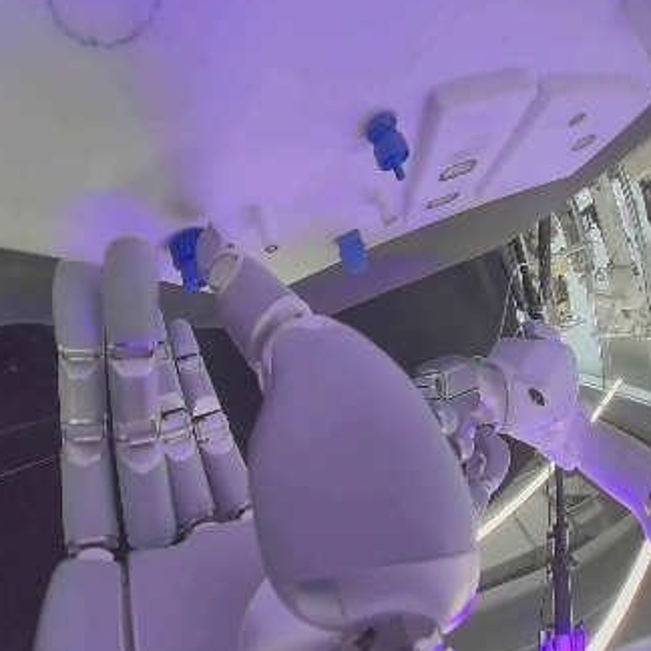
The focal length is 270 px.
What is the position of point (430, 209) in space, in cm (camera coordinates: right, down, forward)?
(8.2, -7.0, 19.7)

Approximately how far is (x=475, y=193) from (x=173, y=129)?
22.2 cm

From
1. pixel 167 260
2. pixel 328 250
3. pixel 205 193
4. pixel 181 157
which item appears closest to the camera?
pixel 181 157

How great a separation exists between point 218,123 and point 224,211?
0.050 metres

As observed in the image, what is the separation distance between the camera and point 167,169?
3.16 inches

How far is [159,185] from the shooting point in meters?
0.085

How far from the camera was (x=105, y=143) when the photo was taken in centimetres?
5.6

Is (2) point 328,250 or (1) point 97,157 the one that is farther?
(2) point 328,250

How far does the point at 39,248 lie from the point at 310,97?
0.382 ft

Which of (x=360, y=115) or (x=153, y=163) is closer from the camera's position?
(x=153, y=163)

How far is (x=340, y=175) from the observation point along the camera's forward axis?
5.31 inches

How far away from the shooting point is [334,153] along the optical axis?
11.6cm

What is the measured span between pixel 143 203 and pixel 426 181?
0.490 ft

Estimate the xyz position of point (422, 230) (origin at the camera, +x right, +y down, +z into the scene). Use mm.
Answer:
(104, -80, 276)

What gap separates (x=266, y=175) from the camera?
0.365 feet

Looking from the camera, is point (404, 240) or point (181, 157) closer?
point (181, 157)

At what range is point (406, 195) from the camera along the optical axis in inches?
7.07

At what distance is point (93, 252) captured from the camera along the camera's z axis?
93mm

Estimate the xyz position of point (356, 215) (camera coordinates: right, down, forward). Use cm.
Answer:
(2.3, -6.2, 19.0)

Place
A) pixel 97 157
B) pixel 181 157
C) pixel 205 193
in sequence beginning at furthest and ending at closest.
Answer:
pixel 205 193
pixel 181 157
pixel 97 157

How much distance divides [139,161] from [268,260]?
0.130 metres

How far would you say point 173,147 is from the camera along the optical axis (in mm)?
74
